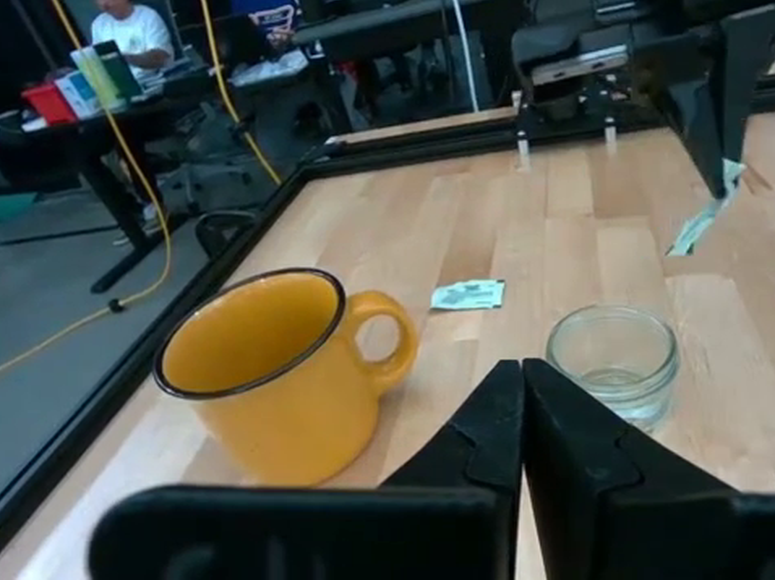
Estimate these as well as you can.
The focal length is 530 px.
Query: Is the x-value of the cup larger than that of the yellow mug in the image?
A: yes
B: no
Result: A
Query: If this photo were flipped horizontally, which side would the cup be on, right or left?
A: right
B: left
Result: B
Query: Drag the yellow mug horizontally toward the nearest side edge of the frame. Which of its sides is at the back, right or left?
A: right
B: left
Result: A
